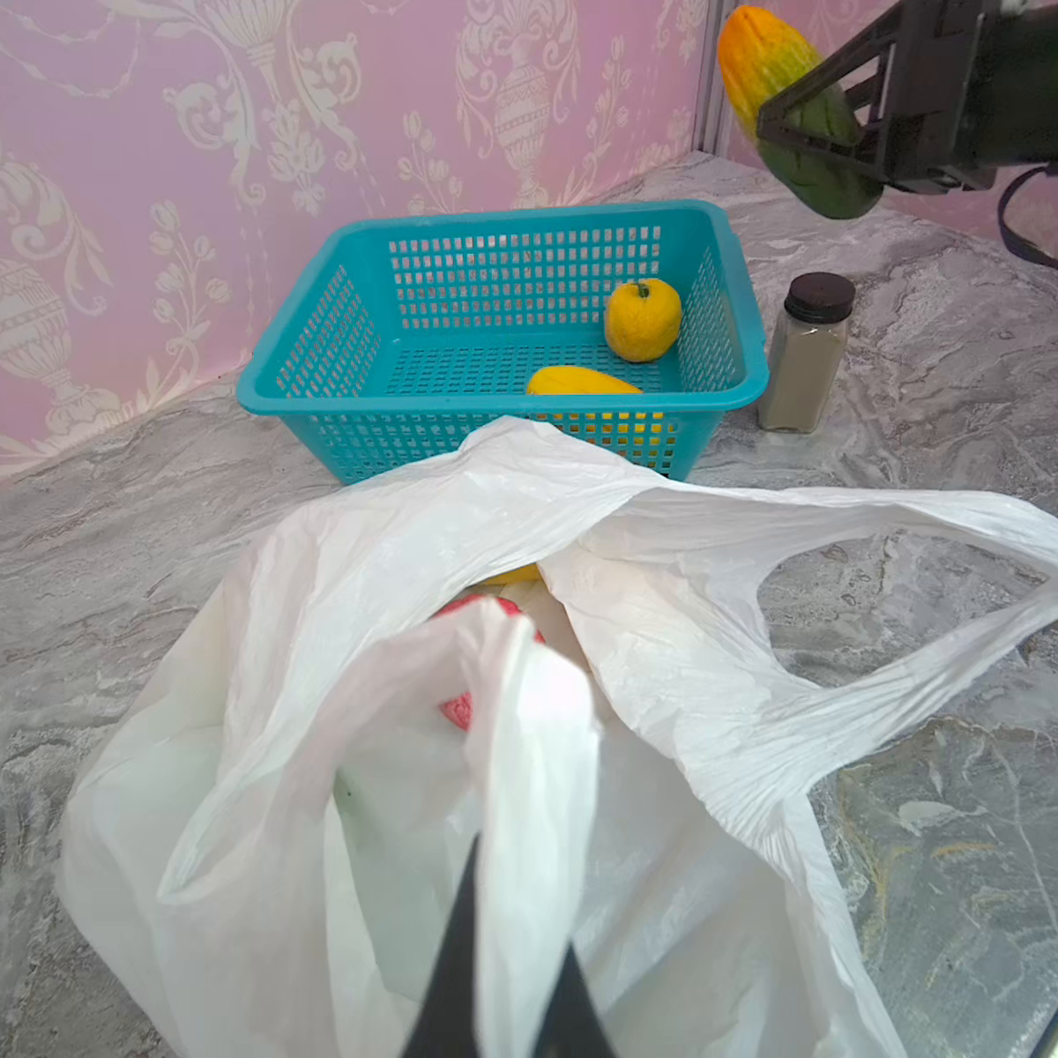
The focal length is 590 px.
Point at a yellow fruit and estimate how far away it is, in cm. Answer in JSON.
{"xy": [641, 317], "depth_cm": 51.1}
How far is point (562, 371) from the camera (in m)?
0.481
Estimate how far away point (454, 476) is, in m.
0.225
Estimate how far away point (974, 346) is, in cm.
51.8
